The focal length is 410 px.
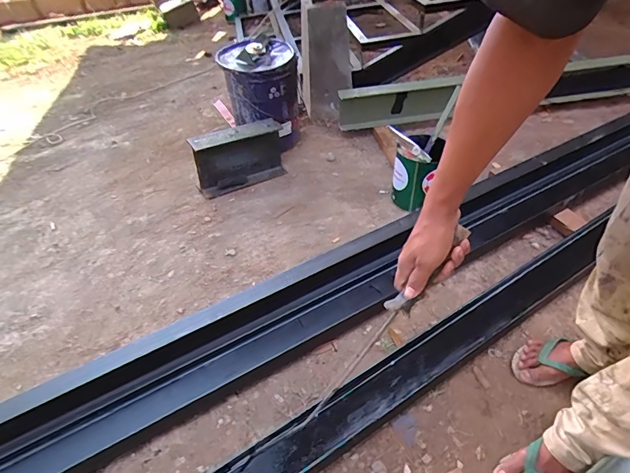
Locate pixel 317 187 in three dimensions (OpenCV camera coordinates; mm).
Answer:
(10, -188, 1570)

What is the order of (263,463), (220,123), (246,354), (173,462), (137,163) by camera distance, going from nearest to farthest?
1. (263,463)
2. (173,462)
3. (246,354)
4. (137,163)
5. (220,123)

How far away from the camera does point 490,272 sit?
1191 mm

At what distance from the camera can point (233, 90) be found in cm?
157.6

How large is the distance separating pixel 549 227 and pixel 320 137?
3.273 feet

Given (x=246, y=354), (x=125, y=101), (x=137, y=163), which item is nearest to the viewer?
(x=246, y=354)

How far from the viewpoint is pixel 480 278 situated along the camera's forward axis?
1.173m

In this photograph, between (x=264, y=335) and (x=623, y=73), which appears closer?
(x=264, y=335)

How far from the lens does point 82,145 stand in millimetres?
1865

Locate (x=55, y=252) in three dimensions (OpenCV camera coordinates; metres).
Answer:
(-0.851, 0.052, 1.347)

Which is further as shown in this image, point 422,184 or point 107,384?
point 422,184

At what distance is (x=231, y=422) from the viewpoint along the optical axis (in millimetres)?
896

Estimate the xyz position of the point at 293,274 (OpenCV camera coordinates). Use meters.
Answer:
(-0.053, 0.095, 1.037)

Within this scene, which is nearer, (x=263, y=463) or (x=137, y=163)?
(x=263, y=463)

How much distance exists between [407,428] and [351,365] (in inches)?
6.98

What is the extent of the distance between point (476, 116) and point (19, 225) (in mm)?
1609

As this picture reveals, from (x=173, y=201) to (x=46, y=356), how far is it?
671 mm

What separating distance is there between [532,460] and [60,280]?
4.302ft

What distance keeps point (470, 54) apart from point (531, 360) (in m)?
2.116

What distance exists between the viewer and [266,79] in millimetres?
1519

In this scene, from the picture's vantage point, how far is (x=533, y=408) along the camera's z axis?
883 mm

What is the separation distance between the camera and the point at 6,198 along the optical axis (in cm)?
162.9

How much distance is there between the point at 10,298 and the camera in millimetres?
1230
